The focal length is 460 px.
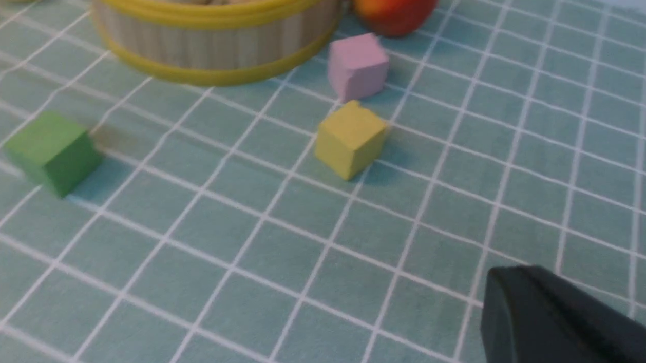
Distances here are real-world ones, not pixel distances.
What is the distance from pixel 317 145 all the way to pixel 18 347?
21.6 cm

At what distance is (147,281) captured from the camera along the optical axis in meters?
0.28

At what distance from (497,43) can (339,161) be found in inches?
8.67

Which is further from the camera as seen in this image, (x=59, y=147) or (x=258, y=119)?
(x=258, y=119)

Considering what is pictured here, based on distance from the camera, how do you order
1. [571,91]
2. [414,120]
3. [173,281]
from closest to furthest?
[173,281] < [414,120] < [571,91]

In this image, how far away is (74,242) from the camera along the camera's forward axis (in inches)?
11.70

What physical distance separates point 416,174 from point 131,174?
0.666 feet

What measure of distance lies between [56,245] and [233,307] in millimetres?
120

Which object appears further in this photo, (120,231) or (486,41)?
(486,41)

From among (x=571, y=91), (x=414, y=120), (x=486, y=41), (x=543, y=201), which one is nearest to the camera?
(x=543, y=201)

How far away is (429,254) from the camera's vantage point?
304 mm

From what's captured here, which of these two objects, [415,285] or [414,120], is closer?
[415,285]

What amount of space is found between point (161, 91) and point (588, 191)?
33.6cm

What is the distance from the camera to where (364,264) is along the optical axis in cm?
29.8

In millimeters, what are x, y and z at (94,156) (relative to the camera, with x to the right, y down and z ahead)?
(-155, -17, 322)

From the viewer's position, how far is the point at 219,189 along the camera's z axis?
1.068 feet

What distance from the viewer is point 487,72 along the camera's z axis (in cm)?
41.3

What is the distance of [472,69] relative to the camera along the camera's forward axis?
16.32 inches

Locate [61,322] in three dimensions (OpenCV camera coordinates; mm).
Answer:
(-149, 80, 268)

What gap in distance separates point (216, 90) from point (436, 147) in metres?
0.18

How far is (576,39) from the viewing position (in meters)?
0.45

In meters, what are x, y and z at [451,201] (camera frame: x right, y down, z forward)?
(0.092, 0.014, 0.331)

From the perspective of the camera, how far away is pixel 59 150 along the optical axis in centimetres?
29.4
